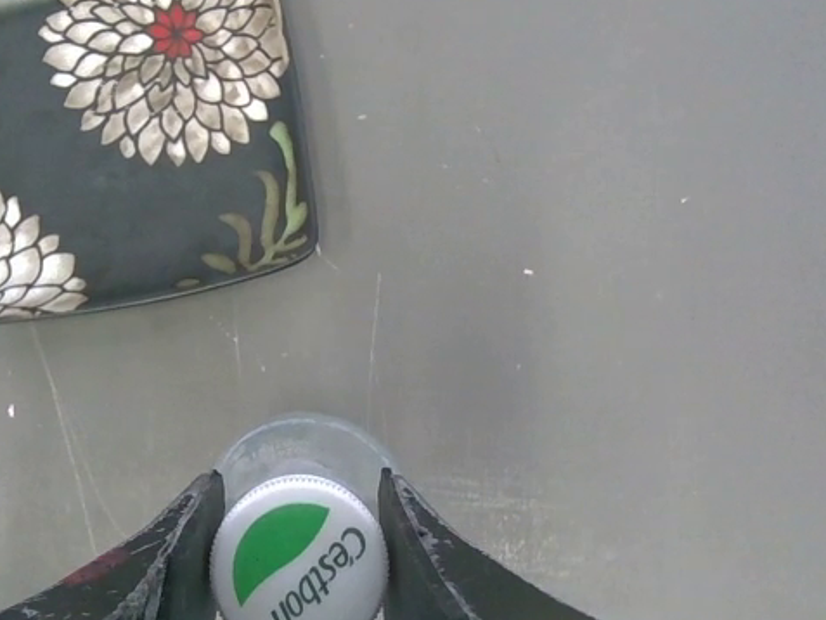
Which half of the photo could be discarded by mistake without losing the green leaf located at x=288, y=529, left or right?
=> right
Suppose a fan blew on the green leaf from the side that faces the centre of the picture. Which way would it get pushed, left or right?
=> left
